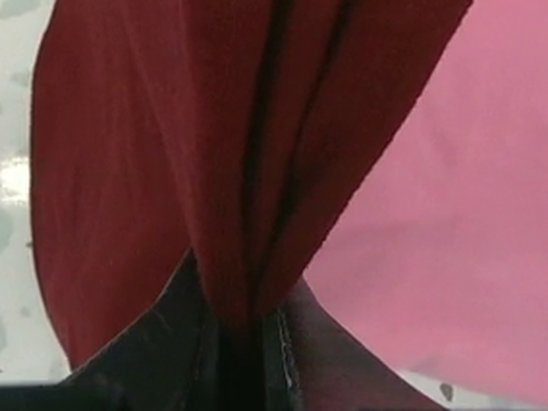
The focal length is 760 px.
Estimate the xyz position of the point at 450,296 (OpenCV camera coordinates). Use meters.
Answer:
(0.083, 0.042, 0.363)

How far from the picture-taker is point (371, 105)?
0.113 m

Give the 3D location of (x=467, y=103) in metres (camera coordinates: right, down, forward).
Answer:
(0.093, -0.049, 0.366)

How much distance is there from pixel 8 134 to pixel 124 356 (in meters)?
0.287

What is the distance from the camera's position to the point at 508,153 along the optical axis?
36.8 centimetres

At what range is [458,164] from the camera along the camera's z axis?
366 millimetres

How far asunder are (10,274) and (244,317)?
27.7cm

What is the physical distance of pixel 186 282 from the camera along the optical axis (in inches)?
4.65

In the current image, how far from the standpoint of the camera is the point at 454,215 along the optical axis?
36.5 cm

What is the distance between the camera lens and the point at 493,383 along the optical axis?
370mm

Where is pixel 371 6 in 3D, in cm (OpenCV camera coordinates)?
(1.4, -2.9, 11.0)

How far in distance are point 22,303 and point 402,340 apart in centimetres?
17.8

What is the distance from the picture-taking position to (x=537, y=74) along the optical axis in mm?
371

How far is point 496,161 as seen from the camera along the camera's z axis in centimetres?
36.8

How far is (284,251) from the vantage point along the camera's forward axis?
110 mm

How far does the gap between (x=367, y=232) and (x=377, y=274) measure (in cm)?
2.0

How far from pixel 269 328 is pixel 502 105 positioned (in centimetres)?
29.8
